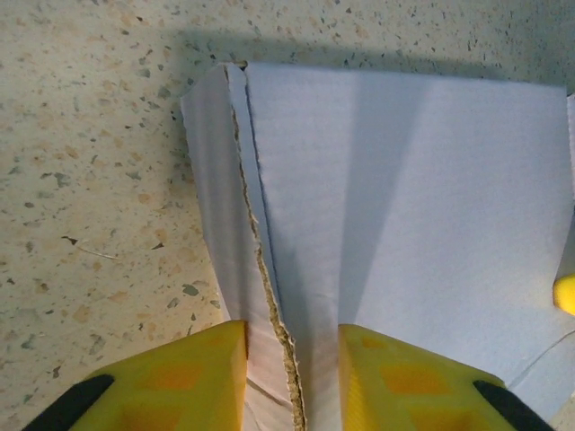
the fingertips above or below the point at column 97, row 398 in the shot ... Above
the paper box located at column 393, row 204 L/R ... Right
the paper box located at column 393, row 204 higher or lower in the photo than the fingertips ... Higher
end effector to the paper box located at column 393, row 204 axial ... 3.6 centimeters
